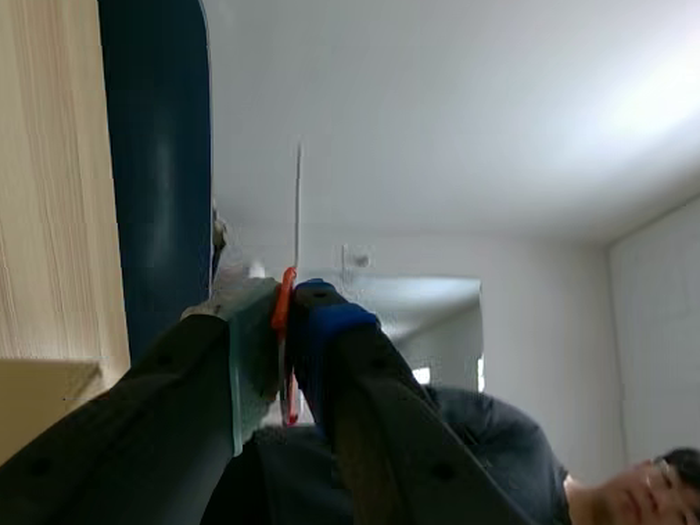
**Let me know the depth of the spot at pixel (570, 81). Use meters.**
1.558 m

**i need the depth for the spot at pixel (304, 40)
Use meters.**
1.447 m

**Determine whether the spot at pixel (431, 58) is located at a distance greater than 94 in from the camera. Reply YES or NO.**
NO

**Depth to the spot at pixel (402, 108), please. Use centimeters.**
173.0 cm

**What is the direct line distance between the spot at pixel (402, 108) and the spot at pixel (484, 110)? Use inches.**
10.0 in

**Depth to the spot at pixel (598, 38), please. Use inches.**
54.7 in

